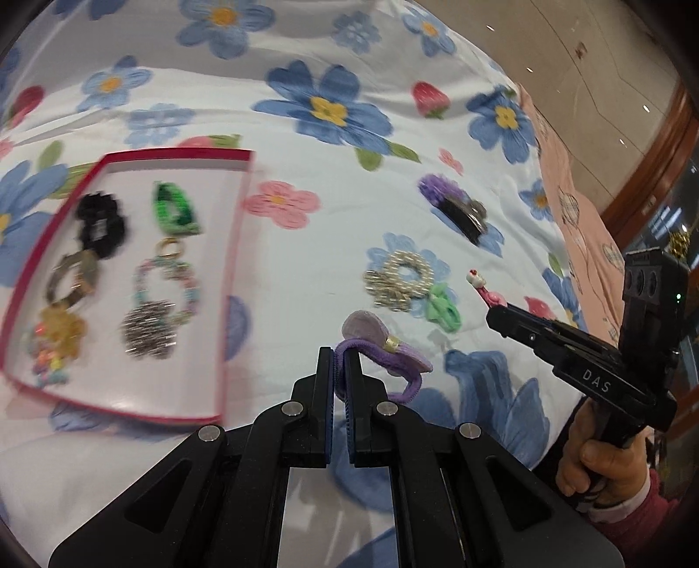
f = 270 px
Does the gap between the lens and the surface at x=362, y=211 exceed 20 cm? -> Yes.
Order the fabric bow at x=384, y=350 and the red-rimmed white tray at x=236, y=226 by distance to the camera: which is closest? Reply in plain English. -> In the depth comparison of the fabric bow at x=384, y=350 and the red-rimmed white tray at x=236, y=226, the closer one is the fabric bow.
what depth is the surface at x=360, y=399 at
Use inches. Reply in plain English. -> From where the picture was taken, the surface at x=360, y=399 is about 3.3 in away.
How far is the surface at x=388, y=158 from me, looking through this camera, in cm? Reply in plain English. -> From the lens, the surface at x=388, y=158 is about 41.5 cm away.
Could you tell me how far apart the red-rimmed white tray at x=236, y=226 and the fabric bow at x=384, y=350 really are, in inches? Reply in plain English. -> The actual distance between the red-rimmed white tray at x=236, y=226 and the fabric bow at x=384, y=350 is close to 7.4 in.
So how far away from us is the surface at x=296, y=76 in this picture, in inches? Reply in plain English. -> In this image, the depth of the surface at x=296, y=76 is roughly 15.9 in.
